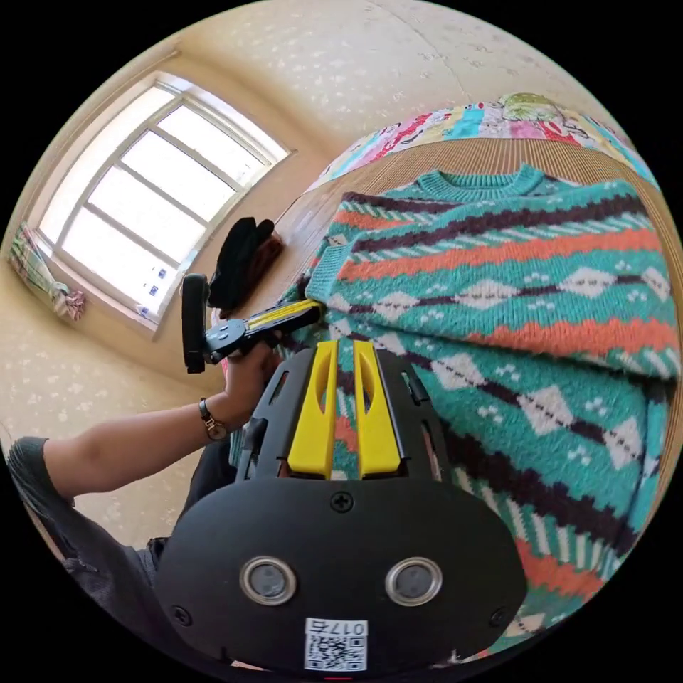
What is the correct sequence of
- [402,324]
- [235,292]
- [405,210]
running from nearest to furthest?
[402,324] < [405,210] < [235,292]

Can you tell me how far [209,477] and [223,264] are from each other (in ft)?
2.149

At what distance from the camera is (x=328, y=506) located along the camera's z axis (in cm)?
4.3

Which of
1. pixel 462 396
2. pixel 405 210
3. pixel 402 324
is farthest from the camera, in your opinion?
pixel 405 210

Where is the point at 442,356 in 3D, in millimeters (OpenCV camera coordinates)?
(92, 6, 170)

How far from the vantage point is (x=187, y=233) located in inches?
49.60

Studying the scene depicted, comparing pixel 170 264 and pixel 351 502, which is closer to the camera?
pixel 351 502

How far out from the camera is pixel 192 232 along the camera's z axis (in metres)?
1.279

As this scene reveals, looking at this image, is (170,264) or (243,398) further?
(170,264)

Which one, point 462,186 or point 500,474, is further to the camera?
point 462,186

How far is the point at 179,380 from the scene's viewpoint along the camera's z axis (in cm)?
146.2

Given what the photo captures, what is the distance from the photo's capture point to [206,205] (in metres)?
1.261

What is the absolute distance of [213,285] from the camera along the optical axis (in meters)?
0.612

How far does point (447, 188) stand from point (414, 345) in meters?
0.307

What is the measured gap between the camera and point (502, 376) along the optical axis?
0.416ft

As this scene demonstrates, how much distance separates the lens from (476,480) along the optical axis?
0.106 meters

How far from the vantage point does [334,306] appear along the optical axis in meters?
0.273

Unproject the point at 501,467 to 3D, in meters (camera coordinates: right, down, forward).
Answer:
(0.114, 0.083, 0.099)

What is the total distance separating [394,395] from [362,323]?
0.573ft

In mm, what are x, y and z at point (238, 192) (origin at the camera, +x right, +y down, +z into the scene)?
(-935, -1426, 1338)

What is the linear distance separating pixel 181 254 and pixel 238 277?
1.345 meters

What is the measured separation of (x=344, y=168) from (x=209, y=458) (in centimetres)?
130.7

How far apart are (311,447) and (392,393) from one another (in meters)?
0.042
